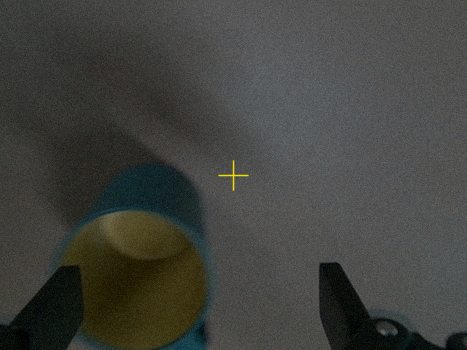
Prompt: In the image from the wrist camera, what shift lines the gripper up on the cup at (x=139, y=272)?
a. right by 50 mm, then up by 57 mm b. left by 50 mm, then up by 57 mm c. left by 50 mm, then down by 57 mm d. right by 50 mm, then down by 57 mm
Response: c

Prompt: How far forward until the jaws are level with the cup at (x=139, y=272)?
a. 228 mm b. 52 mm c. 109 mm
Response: c

